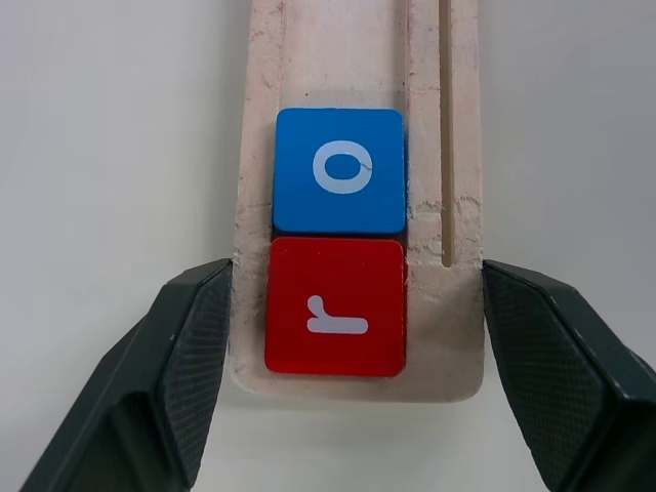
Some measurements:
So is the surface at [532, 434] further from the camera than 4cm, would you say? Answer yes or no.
Yes.
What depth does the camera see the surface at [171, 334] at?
Looks like 6.5cm.
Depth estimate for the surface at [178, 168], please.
It's 12.5cm away.
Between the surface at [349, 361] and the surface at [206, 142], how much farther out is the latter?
3.5cm farther.
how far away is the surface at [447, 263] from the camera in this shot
The depth is 9.7cm.
